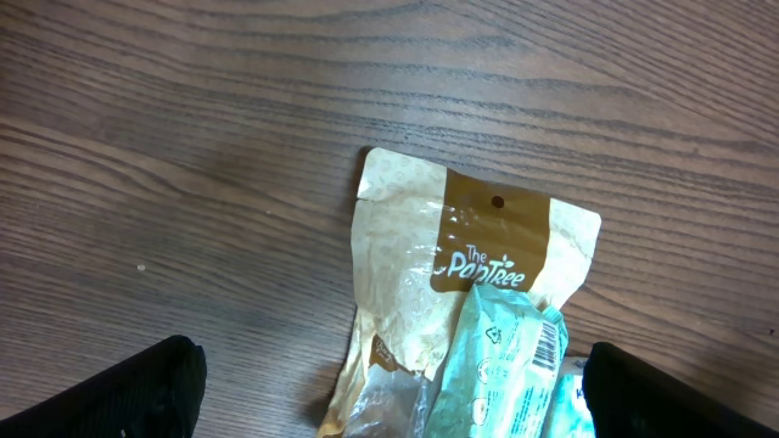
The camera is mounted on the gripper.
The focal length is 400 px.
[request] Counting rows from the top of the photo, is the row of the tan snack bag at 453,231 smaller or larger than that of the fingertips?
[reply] Smaller
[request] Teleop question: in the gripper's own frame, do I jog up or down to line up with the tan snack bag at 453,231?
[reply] Down
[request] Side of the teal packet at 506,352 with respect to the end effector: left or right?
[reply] Right
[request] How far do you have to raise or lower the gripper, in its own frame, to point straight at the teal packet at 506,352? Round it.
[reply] Down: 8 centimeters
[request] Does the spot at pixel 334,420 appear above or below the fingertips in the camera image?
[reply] Below
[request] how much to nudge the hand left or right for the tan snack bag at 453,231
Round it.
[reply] Right: 3 centimeters
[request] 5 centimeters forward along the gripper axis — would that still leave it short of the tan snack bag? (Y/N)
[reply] Y
